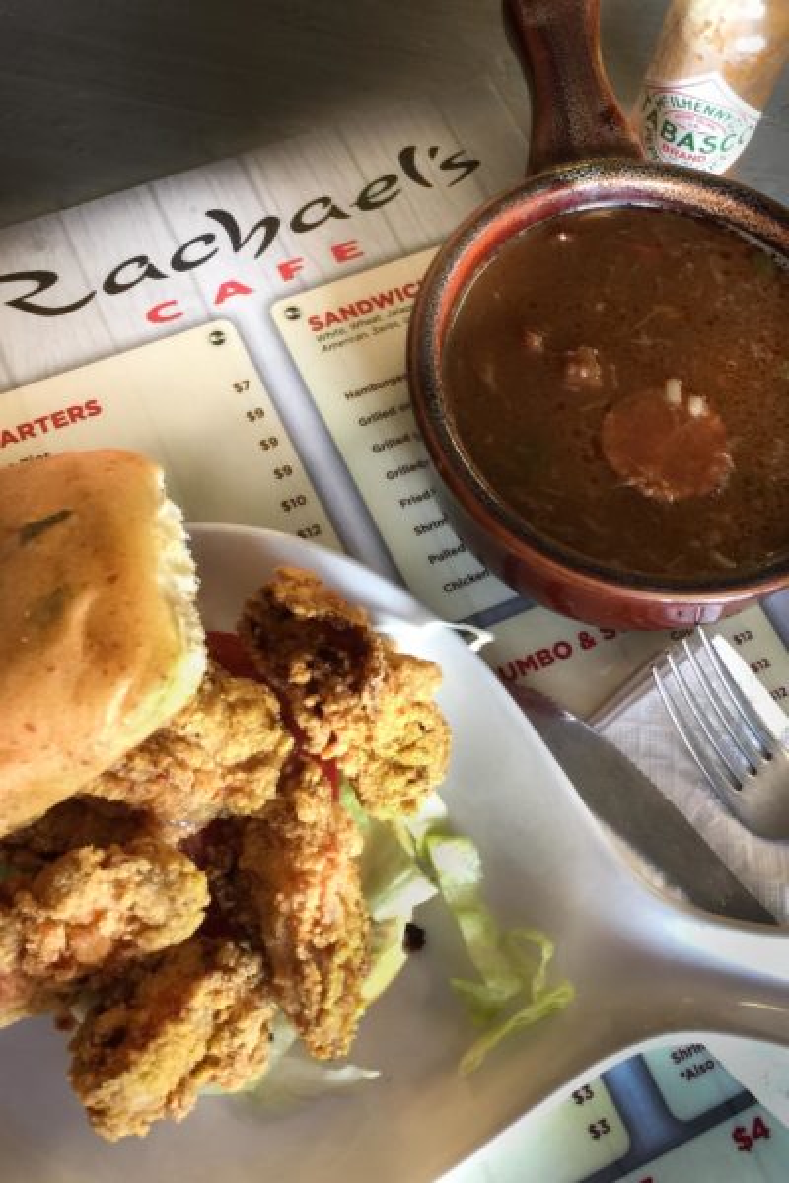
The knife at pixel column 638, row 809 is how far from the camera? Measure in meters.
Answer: about 0.436 m
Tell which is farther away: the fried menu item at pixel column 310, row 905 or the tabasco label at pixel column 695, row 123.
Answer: the tabasco label
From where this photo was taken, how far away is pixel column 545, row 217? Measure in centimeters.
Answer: about 45.4 cm
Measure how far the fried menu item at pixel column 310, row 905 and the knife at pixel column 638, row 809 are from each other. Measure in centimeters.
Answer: about 9.6 cm
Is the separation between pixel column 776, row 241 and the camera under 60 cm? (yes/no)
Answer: yes
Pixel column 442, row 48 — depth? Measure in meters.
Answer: about 0.573 m
